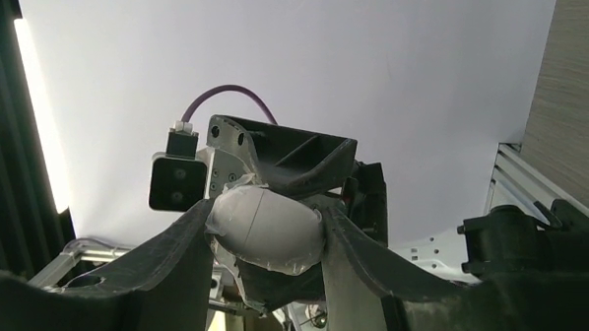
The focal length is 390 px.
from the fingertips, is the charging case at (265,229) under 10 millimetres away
Nope.

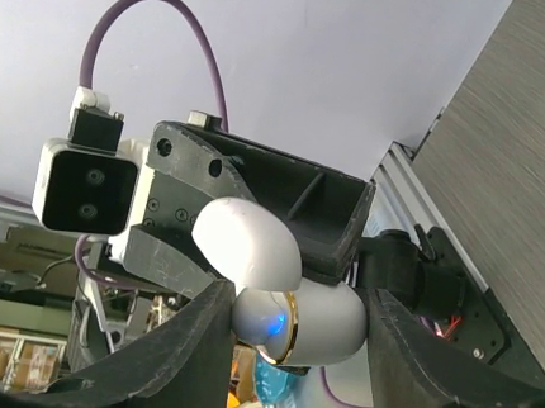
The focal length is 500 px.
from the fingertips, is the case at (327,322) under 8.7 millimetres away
Nope.

